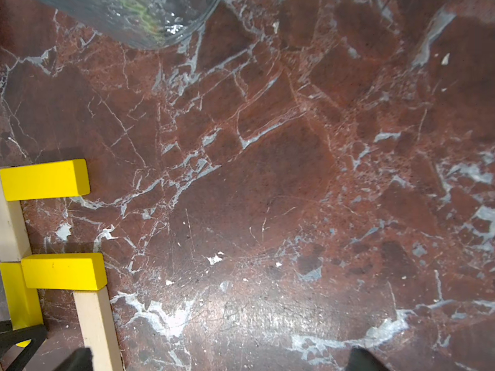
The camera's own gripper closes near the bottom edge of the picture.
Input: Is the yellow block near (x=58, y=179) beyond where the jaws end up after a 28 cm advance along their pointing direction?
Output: no
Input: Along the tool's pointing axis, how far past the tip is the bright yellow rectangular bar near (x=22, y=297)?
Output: 15.5 cm
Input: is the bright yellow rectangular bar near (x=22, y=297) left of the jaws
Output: yes
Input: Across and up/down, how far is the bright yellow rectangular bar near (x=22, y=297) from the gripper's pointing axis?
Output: left by 20.6 cm, down by 12.9 cm
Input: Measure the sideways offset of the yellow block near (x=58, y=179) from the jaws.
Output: left by 14.5 cm
